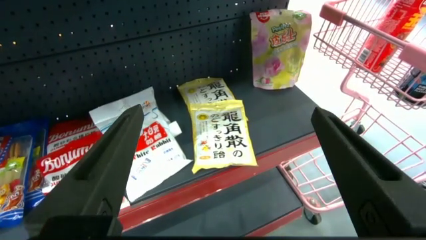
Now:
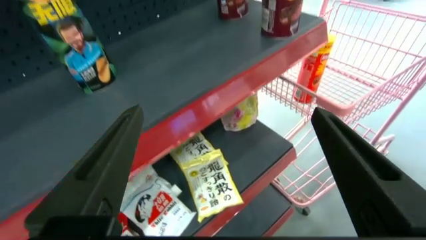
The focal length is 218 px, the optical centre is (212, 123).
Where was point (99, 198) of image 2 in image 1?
on the gripper
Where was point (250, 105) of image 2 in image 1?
[294, 60]
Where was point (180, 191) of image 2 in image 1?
[179, 131]
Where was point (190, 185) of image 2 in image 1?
[195, 128]
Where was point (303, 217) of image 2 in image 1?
[310, 226]
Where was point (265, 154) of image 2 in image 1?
[298, 122]
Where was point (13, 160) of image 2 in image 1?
out of view
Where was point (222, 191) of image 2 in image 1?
[233, 145]
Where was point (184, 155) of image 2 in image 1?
[197, 96]
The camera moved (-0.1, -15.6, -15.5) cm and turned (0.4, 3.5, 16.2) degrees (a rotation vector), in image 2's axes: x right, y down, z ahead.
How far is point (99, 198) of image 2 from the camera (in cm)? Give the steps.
Match in image 1: it moves with the camera, so can't triangulate
Depth: about 7.5 cm
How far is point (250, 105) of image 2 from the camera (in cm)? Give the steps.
Match in image 1: (294, 60)
Lens distortion: small
With the camera's turn undone = (294, 60) rotated by (-0.4, -3.5, -16.2) degrees = (259, 45)
Shift in y = 45 - 105 = -60 px
Pixels from centre = 45 - 123 = -78 px
Depth = (focal length * move down - pixels from centre * move ahead) / shift = (218 * (-15.6) - (-78) * (-15.5)) / (-60) = (-3400.8 - 1209) / (-60) = -4609.8 / (-60) = 76.8 cm
